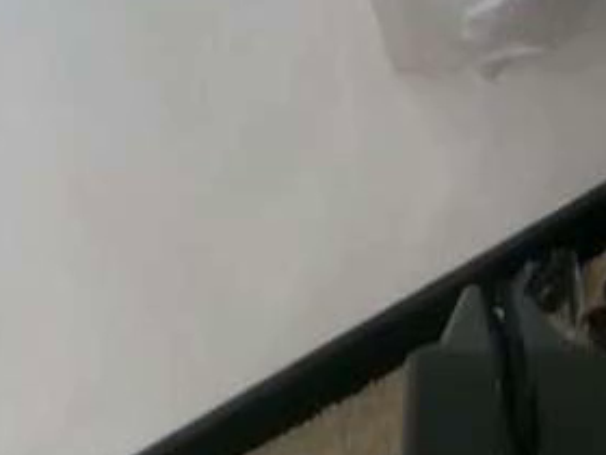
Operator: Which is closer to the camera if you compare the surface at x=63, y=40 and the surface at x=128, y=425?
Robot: surface at x=63, y=40
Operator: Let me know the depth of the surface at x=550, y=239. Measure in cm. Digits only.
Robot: 56.5
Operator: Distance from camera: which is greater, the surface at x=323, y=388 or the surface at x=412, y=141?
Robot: surface at x=323, y=388
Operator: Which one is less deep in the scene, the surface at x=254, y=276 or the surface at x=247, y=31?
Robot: surface at x=247, y=31
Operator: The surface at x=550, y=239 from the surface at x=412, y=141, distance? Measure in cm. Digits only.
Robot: 14.4
